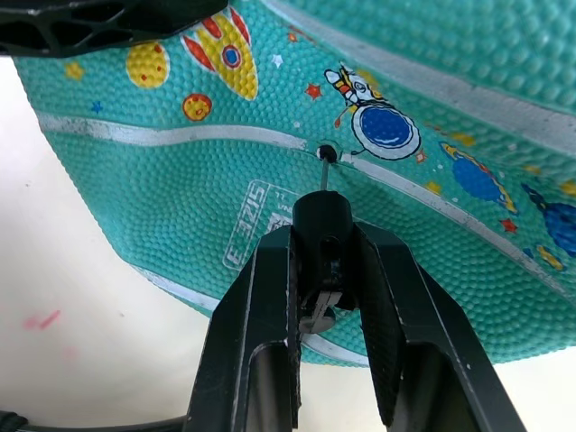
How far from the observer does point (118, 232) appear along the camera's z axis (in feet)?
0.394

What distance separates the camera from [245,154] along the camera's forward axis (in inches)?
4.96

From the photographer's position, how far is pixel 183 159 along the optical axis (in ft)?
0.394

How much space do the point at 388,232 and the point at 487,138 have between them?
3.1cm

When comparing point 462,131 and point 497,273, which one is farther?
point 497,273

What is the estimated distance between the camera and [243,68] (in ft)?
0.373

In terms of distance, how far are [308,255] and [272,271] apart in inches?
0.70

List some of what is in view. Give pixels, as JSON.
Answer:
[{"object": "needle", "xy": [324, 174]}]

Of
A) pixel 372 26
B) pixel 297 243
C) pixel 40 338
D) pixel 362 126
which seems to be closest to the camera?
pixel 372 26

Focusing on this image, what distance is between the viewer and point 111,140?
0.370 feet

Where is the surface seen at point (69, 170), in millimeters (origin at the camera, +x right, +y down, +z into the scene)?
(-73, -15, 119)

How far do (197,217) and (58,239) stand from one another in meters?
0.135

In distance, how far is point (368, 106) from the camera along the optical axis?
114 mm

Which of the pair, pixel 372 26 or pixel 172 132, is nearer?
pixel 372 26

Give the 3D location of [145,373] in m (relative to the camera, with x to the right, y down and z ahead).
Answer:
(-0.077, 0.085, 0.191)

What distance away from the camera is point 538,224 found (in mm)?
86

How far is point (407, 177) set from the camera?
0.115 metres

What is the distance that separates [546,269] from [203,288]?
0.321ft
